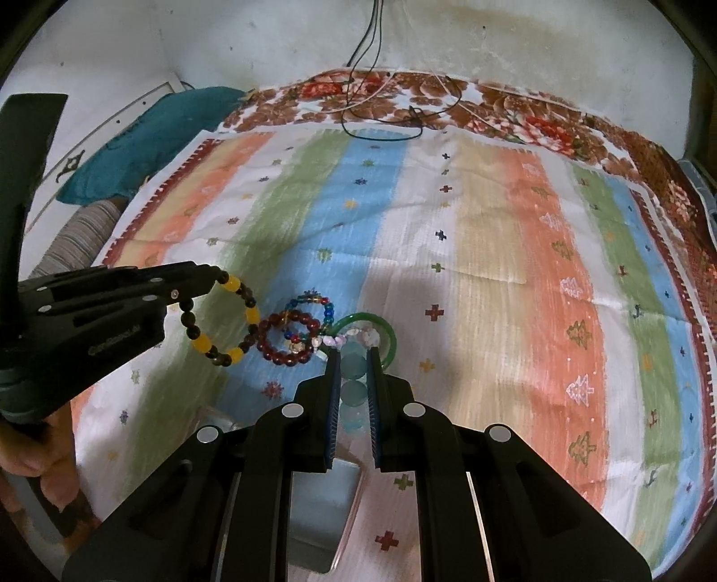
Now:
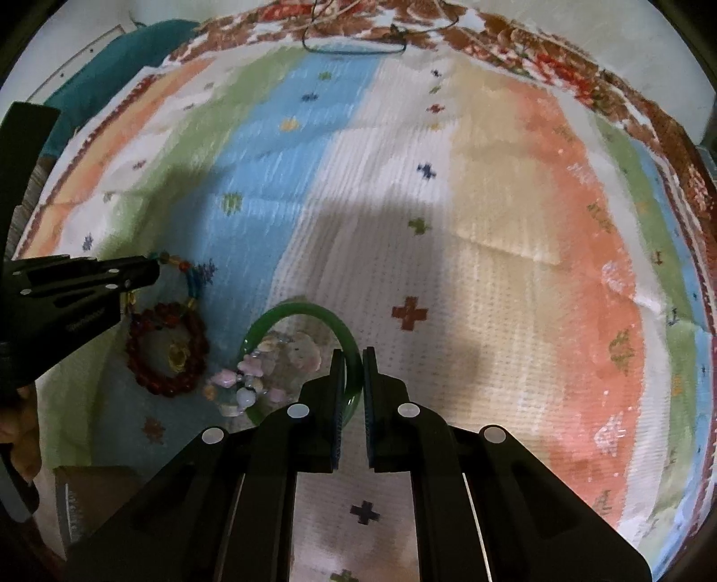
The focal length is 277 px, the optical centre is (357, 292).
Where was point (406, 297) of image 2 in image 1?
[432, 305]
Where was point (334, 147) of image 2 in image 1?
[384, 222]
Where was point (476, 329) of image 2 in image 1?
[471, 322]
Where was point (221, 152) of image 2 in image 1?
[304, 221]
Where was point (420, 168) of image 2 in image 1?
[437, 234]
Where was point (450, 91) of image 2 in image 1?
[456, 172]
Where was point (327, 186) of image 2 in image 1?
[383, 247]
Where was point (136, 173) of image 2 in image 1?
[232, 227]
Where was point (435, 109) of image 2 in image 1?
[445, 188]
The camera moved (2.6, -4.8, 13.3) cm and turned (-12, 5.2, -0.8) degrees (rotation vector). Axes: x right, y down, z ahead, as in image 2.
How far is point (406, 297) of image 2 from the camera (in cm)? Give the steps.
Match in image 1: (432, 305)
Lens distortion: small
With the camera's turn undone = (432, 305) rotated by (12, -5.2, 0.8) degrees = (406, 248)
Disparity in y = 248 - 297 = -49 px
Pixels from centre = 248 - 292 = -44 px
Depth = (focal length * move down - pixels from centre * move ahead) / disparity = (277 * (-4.8) - (-44) * 13.3) / (-49) = (-1329.6 - (-585.2)) / (-49) = -744.4 / (-49) = 15.2 cm
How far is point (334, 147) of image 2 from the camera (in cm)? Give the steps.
Match in image 1: (384, 222)
Lens distortion: too large to triangulate
Estimated depth: about 20.7 cm
